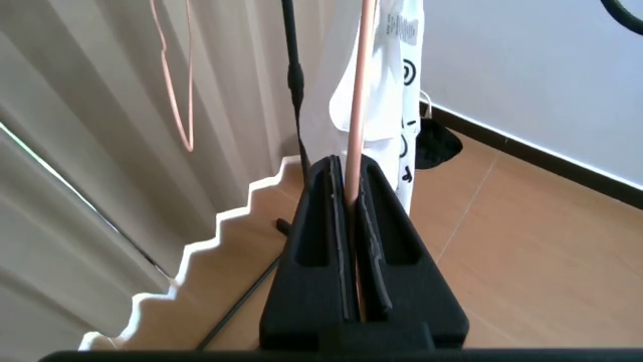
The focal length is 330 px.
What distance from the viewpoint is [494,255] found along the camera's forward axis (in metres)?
1.232

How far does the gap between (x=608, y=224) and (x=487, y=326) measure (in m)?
0.664

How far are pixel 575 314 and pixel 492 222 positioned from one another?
1.300 feet

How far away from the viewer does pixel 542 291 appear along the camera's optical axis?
3.716 ft

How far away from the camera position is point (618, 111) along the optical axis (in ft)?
3.577

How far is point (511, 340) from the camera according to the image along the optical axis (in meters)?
1.051

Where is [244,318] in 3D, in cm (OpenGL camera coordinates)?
(-25.1, -47.2, -113.4)

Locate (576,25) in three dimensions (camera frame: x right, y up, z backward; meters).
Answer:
(0.808, 0.488, -1.006)

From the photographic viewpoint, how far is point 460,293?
1157 millimetres

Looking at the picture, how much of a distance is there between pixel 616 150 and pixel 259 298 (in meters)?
1.402

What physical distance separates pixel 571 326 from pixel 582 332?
0.102ft

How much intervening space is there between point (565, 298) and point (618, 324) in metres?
0.148

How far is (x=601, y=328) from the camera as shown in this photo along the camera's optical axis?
1.043 metres

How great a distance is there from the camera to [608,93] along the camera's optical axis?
1074 mm

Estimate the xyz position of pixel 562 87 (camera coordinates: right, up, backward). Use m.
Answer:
(0.875, 0.337, -1.152)

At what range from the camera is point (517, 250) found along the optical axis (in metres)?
1.233

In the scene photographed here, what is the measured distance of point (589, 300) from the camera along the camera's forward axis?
109.7 centimetres

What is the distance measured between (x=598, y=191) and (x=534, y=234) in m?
0.356
